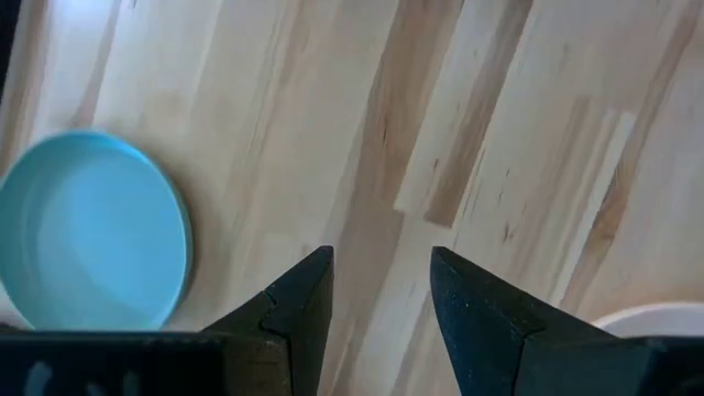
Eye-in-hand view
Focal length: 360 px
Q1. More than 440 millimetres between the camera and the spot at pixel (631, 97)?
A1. No

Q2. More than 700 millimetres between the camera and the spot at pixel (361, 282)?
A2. No

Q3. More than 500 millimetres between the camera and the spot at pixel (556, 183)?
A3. No

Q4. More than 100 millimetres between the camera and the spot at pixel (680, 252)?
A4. Yes

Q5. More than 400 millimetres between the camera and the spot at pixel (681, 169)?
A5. No

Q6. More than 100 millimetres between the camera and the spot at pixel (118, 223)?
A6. Yes

